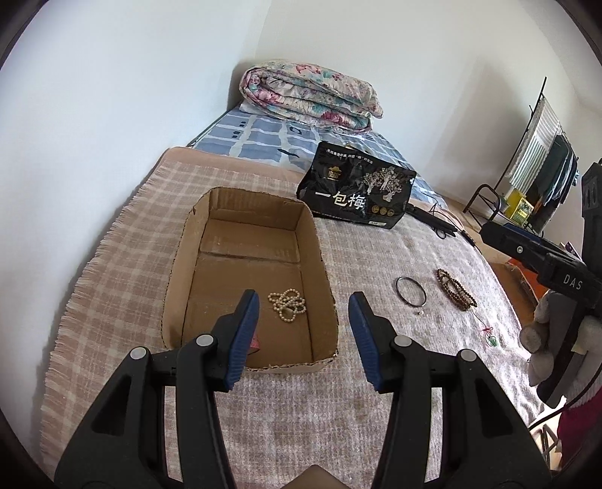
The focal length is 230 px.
<question>Give me the depth of the point at (x=214, y=213). Use a full sentence.</question>
<answer>In camera coordinates, the point at (x=214, y=213) has a depth of 0.367 meters.</answer>
<question>Do you think the point at (x=422, y=352) or the point at (x=269, y=386) is closer to the camera? Use a full sentence.</question>
<answer>Of the point at (x=422, y=352) and the point at (x=269, y=386), the one in front from the camera's view is the point at (x=422, y=352).</answer>
<question>So how far is the point at (x=269, y=386) from the point at (x=422, y=352)? Use a full sentence.</question>
<answer>The real-world distance between the point at (x=269, y=386) and the point at (x=422, y=352) is approximately 0.206 meters.</answer>
<question>Going by depth from the camera, is the point at (x=166, y=127) the nearer one relative to the point at (x=405, y=125)?</question>
<answer>yes</answer>
<question>Given the point at (x=436, y=316) and the point at (x=198, y=172), return the one farther from the camera. Use a full sentence.</question>
<answer>Depth comparison of the point at (x=436, y=316) and the point at (x=198, y=172): the farther is the point at (x=198, y=172).</answer>
<question>Let me check the distance from the point at (x=198, y=172) to the point at (x=405, y=125). Use a full sentence.</question>
<answer>A straight line from the point at (x=198, y=172) to the point at (x=405, y=125) would be 1.651 meters long.</answer>
